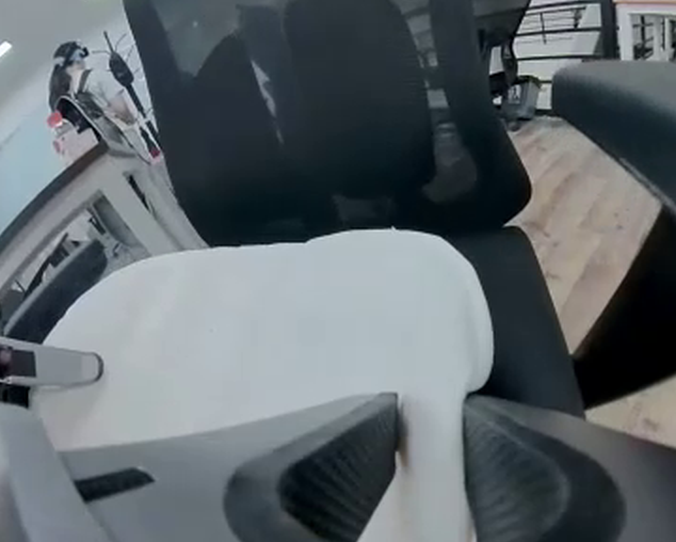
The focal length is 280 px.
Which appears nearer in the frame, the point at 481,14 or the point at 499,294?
the point at 499,294

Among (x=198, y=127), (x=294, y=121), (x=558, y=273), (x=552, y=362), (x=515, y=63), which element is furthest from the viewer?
(x=515, y=63)

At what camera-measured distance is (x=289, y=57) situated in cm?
27.2

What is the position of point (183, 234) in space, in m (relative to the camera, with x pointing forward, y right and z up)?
(1.336, -0.732, 0.163)

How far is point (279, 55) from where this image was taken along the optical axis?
27.5 cm

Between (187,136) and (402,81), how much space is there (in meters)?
0.30

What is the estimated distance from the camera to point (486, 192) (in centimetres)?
27.2

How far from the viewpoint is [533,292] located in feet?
0.71

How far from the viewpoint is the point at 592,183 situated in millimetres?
834

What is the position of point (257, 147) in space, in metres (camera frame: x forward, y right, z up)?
(0.343, -0.105, 0.149)

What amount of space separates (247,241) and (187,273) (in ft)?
0.62

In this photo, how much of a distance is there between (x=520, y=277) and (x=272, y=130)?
1.048 feet

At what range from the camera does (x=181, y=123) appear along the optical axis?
37.0cm

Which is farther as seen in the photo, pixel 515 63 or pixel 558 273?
pixel 515 63

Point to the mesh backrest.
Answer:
(321, 57)

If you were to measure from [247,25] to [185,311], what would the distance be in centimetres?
31.1

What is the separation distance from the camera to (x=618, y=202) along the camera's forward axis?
0.70 meters

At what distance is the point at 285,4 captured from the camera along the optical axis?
0.25 metres
